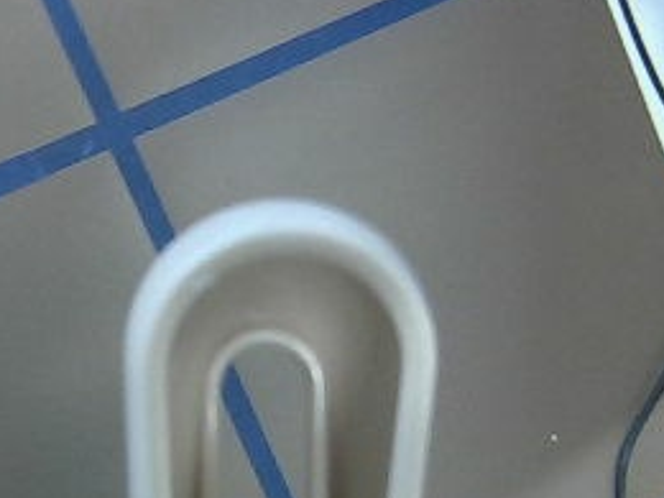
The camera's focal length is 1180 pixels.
What depth does the camera see the surface at column 555, row 353 at in centimeters? Round it. Write numbers in words.
fifty-five centimetres
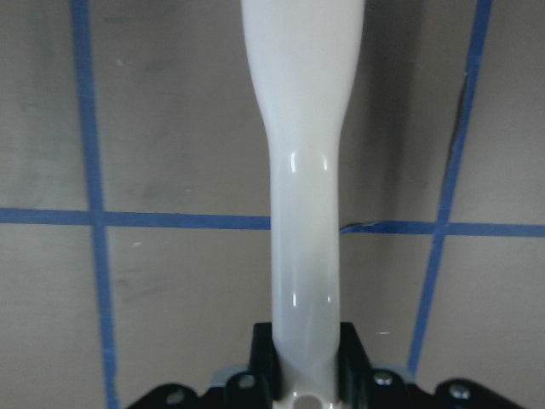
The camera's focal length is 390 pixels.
What depth does the camera see the surface at column 372, row 32 at in centimeters? Round it. Write numbers in words.
twenty-four centimetres
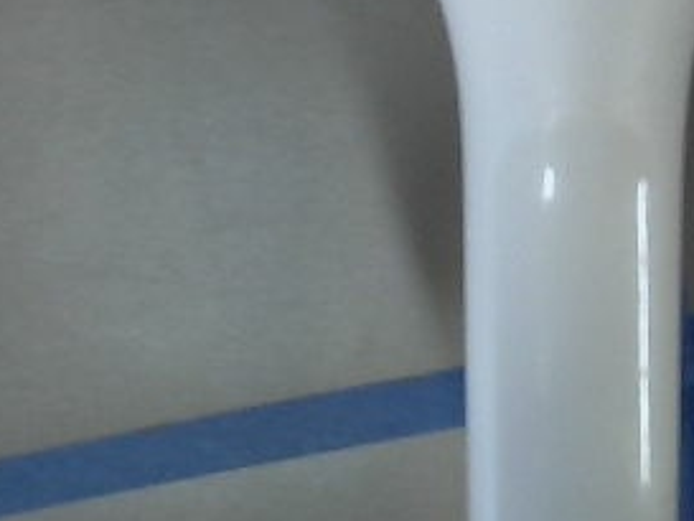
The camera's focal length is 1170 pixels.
What depth does the camera see the surface at column 212, row 313 at in centimeters? Round it. Write numbers in words.
eighteen centimetres
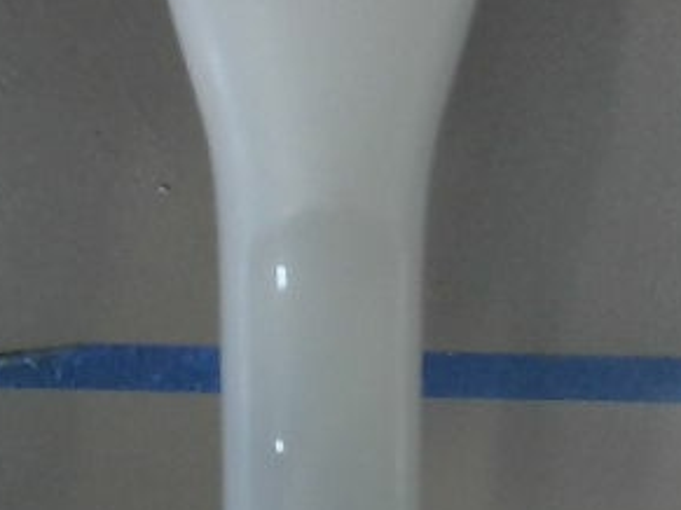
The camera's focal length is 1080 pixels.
What depth does the camera see the surface at column 562, row 43 at in centimeters? Round it. Write numbers in words.
eighteen centimetres
